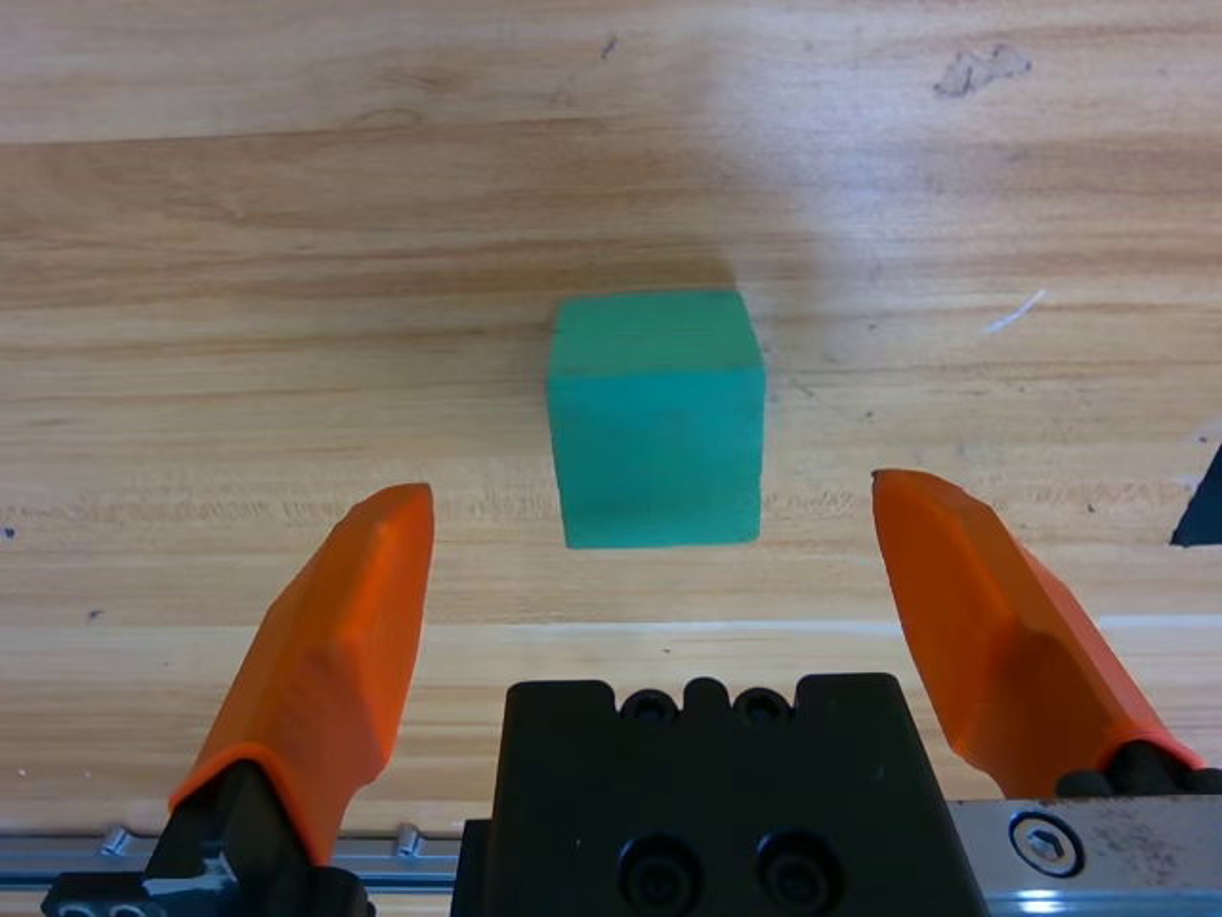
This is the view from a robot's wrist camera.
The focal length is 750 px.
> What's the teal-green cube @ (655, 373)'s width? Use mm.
around 39 millimeters
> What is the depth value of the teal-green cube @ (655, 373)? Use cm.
around 13.6 centimeters
